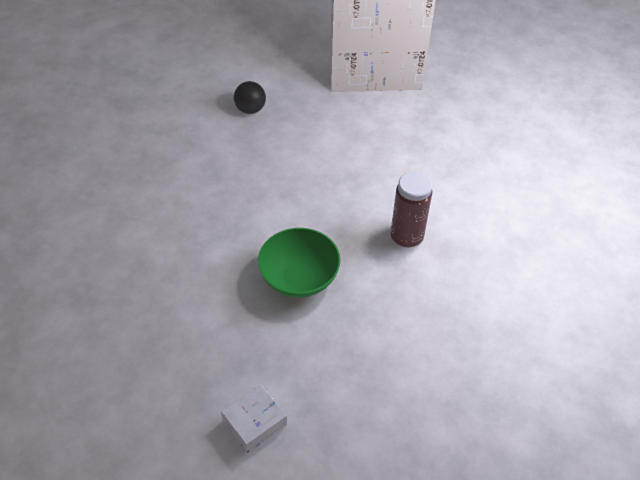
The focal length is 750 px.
Operator: dist the ball located at (249, 97) to the surface at (341, 319) (centimetres)?
Robot: Best guess: 53cm.
Operator: Checking: how far is the bowl located at (299, 262) from my camera right now (centimetres)?
Robot: I'd say 132cm.
Operator: Which is further off, the ball located at (249, 97) or the jar located at (411, 209)?
Robot: The farther one is the ball.
